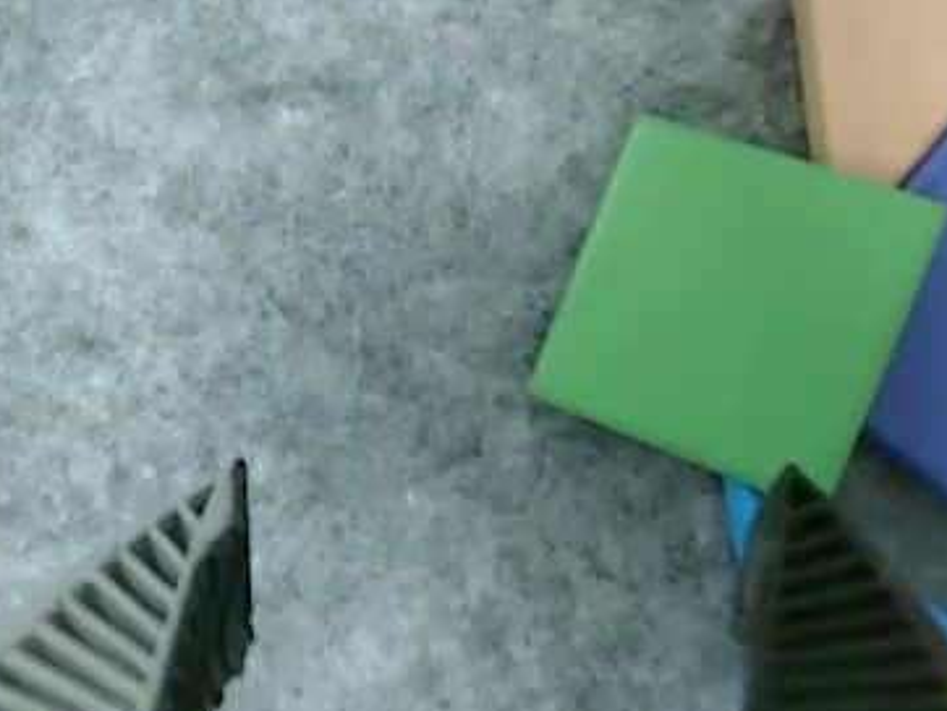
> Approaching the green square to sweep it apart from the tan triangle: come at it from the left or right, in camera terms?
right
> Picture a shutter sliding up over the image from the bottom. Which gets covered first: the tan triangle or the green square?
the green square
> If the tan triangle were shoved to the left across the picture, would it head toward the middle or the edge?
the middle
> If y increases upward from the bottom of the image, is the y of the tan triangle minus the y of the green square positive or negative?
positive
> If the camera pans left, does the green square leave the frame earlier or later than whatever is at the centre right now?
earlier
